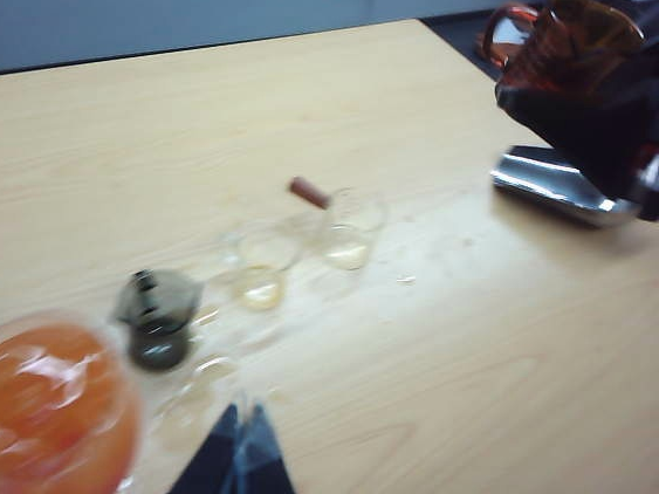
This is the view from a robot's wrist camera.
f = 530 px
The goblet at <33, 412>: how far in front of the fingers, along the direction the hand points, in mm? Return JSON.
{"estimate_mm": 81}
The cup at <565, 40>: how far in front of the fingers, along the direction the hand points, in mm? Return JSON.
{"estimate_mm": 225}
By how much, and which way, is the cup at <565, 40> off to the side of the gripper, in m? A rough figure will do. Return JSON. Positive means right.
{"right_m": 0.15}
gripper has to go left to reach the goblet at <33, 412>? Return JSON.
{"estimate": true}
